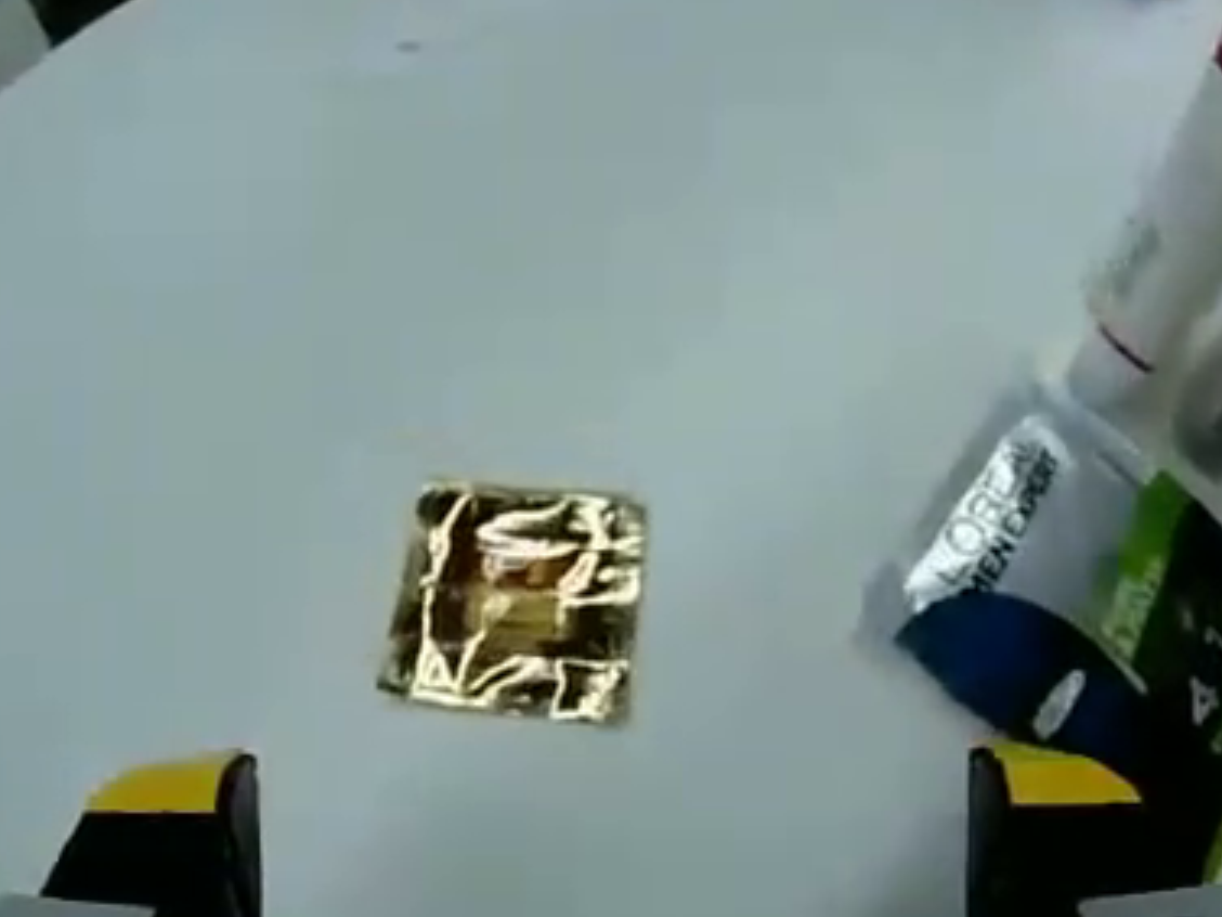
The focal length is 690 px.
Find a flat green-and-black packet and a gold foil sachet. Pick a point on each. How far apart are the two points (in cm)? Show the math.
Flat green-and-black packet: pixel (1113, 609), depth: about 15.8 cm
Gold foil sachet: pixel (521, 603), depth: about 17.7 cm
Gap across the image: about 17.2 cm
Depth gap = 17.7 - 15.8 = 1.9 cm
Straight-line distance = sqrt(gap across the image^2 + depth gap^2) = sqrt(17.2^2 + 1.9^2) = 17.3 cm
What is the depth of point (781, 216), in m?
0.243
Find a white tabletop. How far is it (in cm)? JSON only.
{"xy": [463, 154], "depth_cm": 27.3}
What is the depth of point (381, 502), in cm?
19.4
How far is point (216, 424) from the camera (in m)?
0.212
